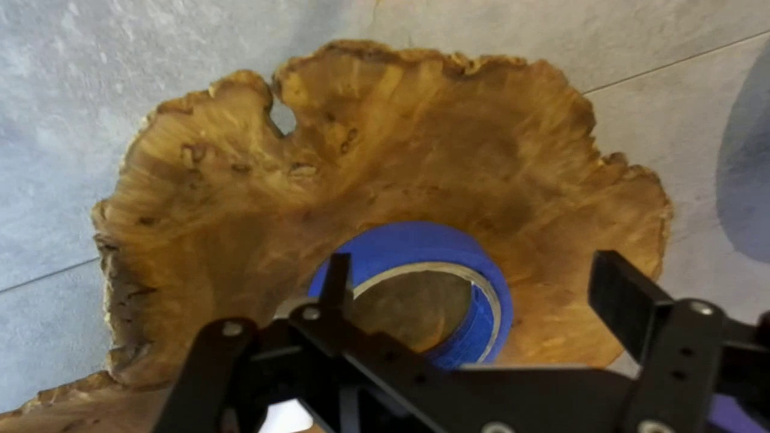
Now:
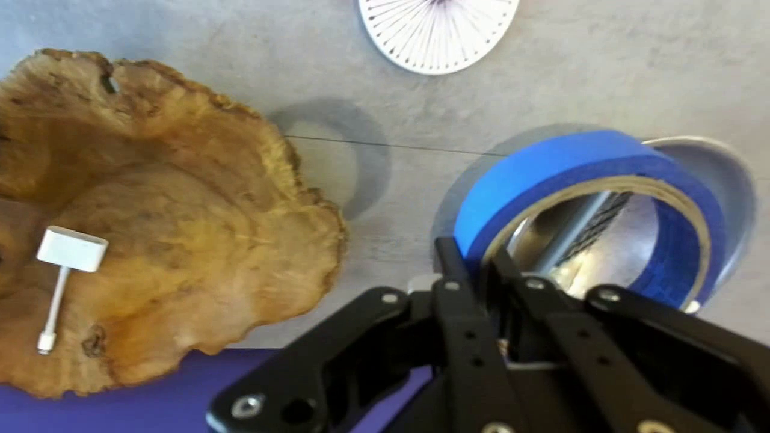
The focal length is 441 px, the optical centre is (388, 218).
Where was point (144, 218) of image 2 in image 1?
hidden
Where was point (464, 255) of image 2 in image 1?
on the gripper
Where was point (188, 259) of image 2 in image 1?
hidden
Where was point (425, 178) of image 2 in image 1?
[698, 104]
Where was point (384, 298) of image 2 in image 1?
on the gripper
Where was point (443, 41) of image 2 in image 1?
out of view
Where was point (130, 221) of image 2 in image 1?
hidden
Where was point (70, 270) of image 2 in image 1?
out of view
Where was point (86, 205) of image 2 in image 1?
hidden
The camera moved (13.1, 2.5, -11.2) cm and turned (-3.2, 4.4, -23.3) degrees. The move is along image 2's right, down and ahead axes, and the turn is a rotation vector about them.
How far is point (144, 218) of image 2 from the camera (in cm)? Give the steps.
Match in image 1: hidden, so can't triangulate
Depth ~ 33.4 cm
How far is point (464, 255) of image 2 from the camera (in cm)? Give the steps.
Match in image 1: it moves with the camera, so can't triangulate
Depth ~ 15.1 cm
